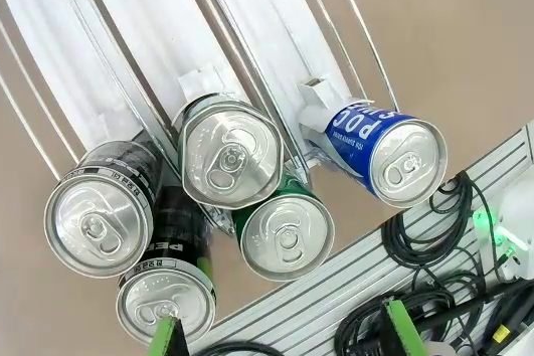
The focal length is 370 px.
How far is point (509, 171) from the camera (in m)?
0.59
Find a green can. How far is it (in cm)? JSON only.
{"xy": [287, 230], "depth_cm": 18.8}
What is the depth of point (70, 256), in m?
0.16
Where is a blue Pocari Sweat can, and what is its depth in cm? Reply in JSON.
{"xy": [394, 152], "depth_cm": 18.9}
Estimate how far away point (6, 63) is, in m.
0.22
